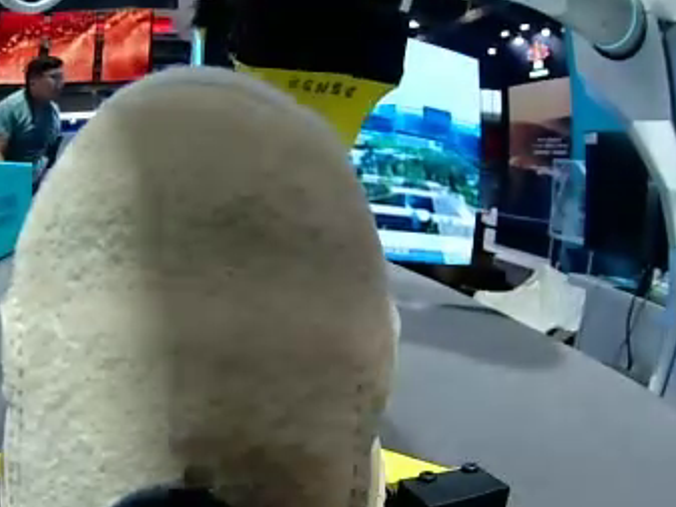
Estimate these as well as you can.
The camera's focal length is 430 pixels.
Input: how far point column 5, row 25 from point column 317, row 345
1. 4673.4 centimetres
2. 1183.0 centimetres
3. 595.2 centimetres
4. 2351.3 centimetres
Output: 3. 595.2 centimetres
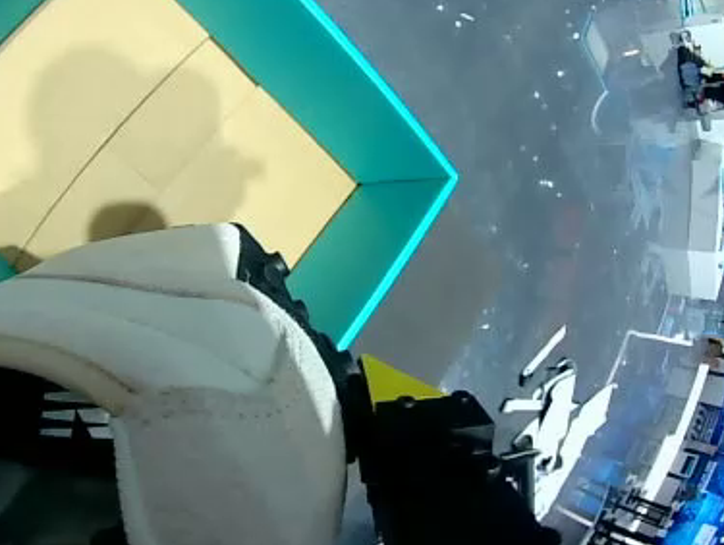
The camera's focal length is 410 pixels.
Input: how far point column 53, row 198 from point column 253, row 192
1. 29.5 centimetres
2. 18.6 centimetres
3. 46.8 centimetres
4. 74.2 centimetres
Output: 2. 18.6 centimetres
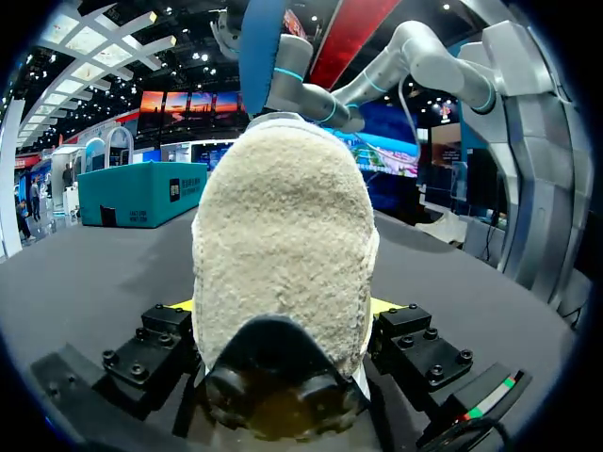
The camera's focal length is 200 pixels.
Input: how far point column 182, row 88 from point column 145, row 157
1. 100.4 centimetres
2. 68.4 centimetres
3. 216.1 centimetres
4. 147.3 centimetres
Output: 3. 216.1 centimetres
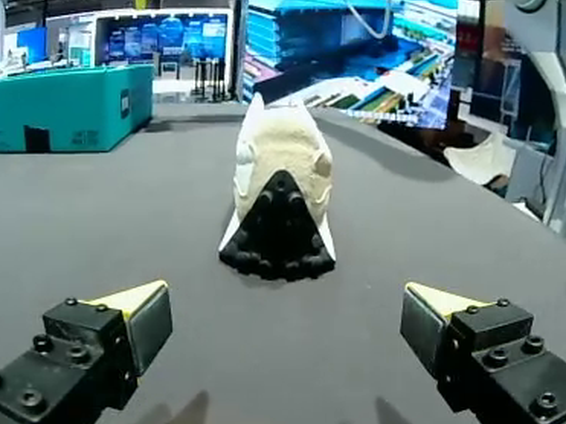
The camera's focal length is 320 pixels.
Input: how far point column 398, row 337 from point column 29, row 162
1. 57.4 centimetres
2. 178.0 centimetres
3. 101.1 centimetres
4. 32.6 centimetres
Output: 1. 57.4 centimetres
